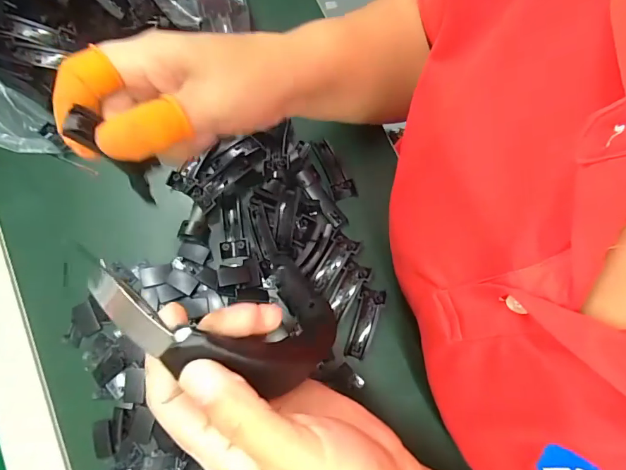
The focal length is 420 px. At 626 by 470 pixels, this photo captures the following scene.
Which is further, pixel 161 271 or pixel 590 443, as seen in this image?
pixel 161 271

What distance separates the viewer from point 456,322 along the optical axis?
241 mm

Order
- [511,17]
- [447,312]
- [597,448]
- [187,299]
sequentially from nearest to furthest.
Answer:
[597,448] < [511,17] < [447,312] < [187,299]

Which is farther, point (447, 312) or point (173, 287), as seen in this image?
point (173, 287)

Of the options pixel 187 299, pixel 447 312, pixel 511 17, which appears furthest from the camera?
pixel 187 299

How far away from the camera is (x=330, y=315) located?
27.1 cm

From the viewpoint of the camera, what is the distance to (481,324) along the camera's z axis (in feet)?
0.76

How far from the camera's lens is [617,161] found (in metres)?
0.17

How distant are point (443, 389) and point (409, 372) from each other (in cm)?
10.3

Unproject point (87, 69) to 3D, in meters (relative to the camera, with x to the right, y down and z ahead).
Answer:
(-0.107, -0.078, 0.197)

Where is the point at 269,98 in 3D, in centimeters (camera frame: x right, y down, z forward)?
(-2.4, -7.4, 23.0)

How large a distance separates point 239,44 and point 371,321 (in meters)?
0.23

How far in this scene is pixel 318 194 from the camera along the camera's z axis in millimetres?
374

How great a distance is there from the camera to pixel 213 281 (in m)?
0.35

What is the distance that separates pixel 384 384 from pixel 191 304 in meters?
0.17

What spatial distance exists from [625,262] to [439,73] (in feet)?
0.48

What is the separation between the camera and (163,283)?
347mm

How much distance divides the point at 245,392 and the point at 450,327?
0.430 ft

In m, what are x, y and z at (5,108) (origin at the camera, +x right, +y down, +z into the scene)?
(-0.270, -0.111, 0.365)

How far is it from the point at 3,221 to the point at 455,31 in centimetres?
37.8

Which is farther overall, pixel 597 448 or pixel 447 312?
pixel 447 312

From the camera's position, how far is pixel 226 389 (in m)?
0.17

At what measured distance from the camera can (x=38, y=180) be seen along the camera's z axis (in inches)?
14.58
